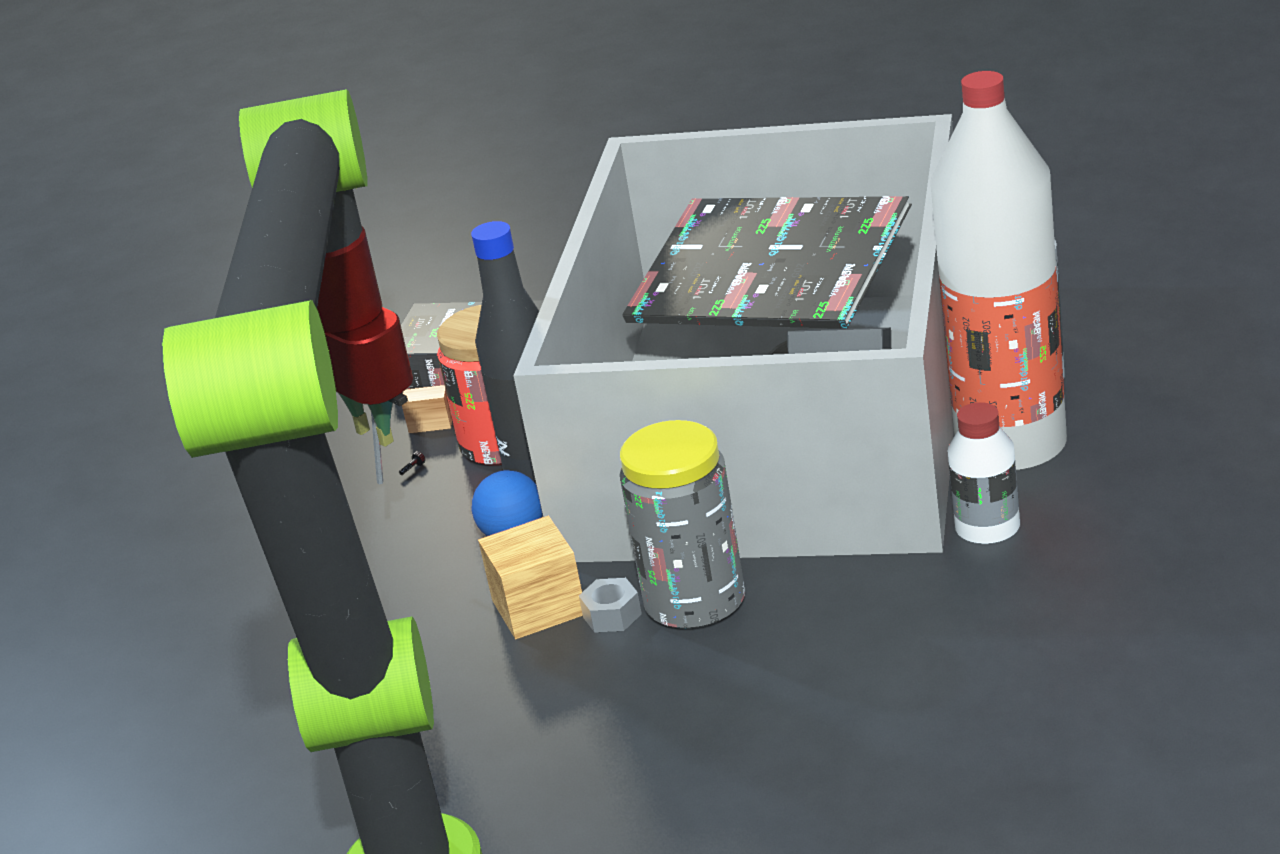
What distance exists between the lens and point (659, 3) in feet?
8.90

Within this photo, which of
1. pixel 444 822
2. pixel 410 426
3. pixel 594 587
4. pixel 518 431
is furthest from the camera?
pixel 410 426

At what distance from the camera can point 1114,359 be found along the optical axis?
6.168 feet

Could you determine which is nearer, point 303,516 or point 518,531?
point 303,516

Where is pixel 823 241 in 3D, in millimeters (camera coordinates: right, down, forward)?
(150, -152, 1853)

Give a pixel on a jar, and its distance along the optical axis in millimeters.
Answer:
(681, 524), 1600 millimeters

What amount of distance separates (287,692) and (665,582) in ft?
0.96

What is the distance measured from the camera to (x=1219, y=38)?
2.38 m

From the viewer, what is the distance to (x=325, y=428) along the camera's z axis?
115.6 cm

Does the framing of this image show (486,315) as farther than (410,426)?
No

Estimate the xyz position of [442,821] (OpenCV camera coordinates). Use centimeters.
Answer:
(-12.5, 24.9, 143.1)

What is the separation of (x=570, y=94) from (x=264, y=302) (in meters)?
1.36

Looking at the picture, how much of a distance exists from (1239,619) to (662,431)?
16.66 inches

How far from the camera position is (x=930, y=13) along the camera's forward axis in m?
2.56

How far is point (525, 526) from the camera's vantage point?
170.0 cm

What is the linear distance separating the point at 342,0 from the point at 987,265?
1.44 meters

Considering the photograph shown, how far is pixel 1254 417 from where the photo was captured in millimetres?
1776

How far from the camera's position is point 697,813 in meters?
1.49

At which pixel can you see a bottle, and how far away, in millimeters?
(983, 476), 1658 millimeters
